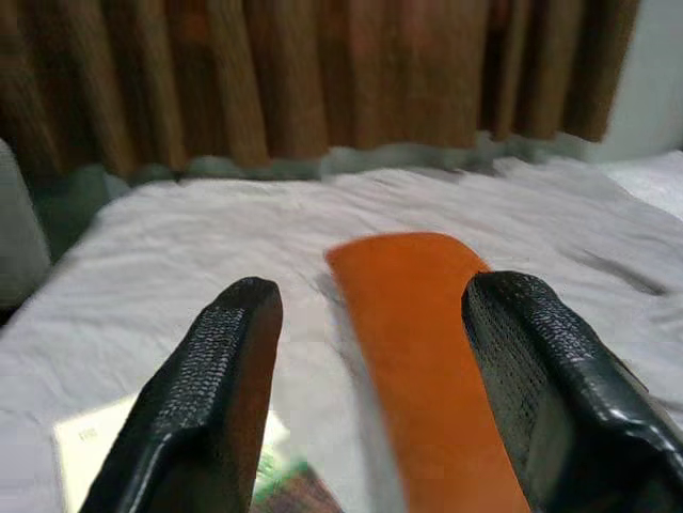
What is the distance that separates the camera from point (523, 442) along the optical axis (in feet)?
0.241

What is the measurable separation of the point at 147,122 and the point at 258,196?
31.6 centimetres

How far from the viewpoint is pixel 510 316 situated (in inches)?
3.03

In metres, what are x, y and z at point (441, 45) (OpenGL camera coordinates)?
(0.218, 0.477, -0.986)

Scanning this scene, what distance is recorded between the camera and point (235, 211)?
980mm

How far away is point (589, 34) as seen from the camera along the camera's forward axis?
3.544 ft

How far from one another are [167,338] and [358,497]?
1.143 feet

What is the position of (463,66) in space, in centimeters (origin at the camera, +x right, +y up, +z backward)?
(26.7, 42.5, -97.9)

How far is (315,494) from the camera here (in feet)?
1.266

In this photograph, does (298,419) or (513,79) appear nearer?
(298,419)

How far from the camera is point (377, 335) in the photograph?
47.9 cm

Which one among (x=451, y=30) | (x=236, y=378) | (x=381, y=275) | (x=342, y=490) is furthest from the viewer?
(x=451, y=30)

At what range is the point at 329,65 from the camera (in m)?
1.059

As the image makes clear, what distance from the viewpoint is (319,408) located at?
0.475 metres

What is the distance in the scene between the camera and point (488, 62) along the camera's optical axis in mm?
1053

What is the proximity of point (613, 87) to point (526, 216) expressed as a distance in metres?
0.480

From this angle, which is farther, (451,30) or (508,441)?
(451,30)

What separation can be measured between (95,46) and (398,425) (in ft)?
3.193

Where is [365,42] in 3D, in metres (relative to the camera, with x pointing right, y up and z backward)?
(0.046, 0.496, -1.009)

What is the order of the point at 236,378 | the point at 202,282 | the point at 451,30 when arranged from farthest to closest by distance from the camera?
1. the point at 451,30
2. the point at 202,282
3. the point at 236,378

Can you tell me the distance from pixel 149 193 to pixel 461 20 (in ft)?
2.689

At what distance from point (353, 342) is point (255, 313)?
511mm

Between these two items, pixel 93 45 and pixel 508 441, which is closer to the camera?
pixel 508 441
